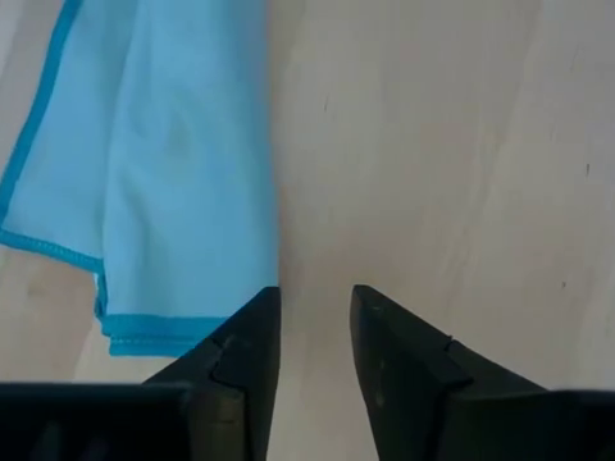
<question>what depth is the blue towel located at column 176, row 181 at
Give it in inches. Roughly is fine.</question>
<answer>approximately 6 inches</answer>
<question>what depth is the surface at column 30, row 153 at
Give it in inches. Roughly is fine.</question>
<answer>approximately 7 inches</answer>
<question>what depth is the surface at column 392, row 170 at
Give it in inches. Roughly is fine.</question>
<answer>approximately 7 inches</answer>
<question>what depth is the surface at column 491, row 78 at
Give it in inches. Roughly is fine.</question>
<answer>approximately 7 inches</answer>
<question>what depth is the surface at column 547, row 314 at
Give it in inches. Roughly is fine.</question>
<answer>approximately 7 inches</answer>
